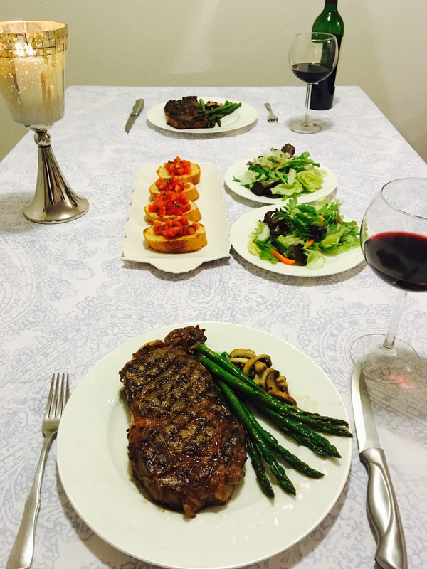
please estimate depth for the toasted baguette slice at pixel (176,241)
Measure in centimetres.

90.6

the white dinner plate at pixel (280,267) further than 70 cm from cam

Yes.

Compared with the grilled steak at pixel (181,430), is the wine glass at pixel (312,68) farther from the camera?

Yes.

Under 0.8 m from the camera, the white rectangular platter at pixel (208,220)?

No.

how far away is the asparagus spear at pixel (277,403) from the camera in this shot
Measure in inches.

26.3

